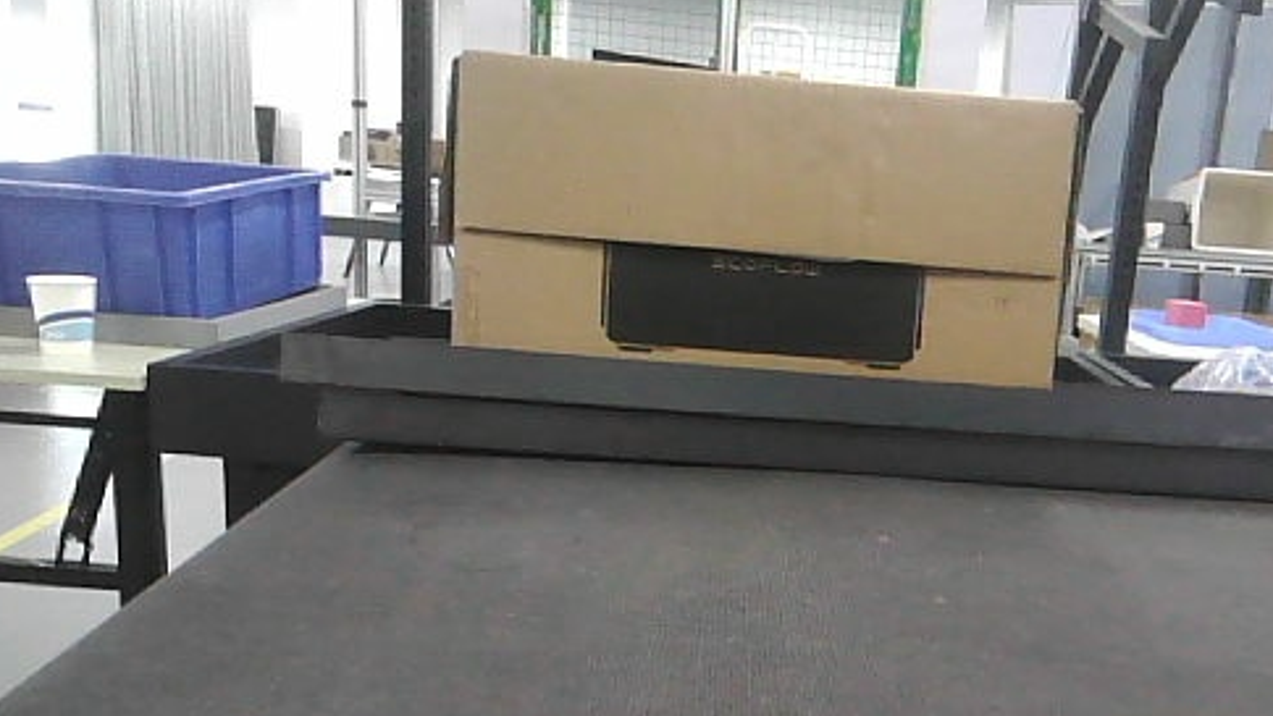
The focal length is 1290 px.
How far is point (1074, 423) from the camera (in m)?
0.957
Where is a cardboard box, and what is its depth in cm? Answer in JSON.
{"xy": [678, 216], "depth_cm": 93.0}
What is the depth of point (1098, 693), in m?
0.591
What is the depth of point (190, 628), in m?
0.597
